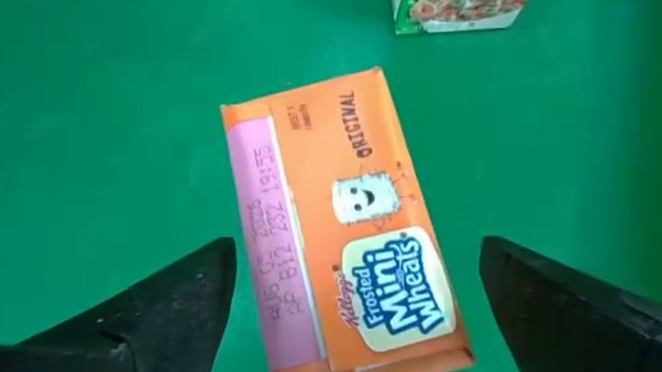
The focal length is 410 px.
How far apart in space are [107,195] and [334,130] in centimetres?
17.3

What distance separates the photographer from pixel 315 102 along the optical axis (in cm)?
9.8

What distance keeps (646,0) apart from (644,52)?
4.1 centimetres

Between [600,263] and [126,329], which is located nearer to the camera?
[126,329]

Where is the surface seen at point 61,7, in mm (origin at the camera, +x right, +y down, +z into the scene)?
(-171, -114, 262)

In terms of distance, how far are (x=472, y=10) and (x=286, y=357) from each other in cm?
22.3

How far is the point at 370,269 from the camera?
0.086 metres

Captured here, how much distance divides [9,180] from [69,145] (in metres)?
0.035

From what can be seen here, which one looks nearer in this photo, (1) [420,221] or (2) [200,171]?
(1) [420,221]

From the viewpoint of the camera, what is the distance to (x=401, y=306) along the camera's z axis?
8.4 cm

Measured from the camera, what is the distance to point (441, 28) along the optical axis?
0.251 metres

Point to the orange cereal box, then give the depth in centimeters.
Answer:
(351, 249), 8.8 centimeters

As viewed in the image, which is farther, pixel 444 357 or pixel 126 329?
pixel 444 357

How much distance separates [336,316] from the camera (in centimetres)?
8.4

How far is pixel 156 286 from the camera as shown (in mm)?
77

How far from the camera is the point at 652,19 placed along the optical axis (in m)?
0.259

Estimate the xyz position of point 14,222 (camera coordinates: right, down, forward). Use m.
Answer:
(-0.166, 0.019, 0.215)

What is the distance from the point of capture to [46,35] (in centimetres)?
25.5
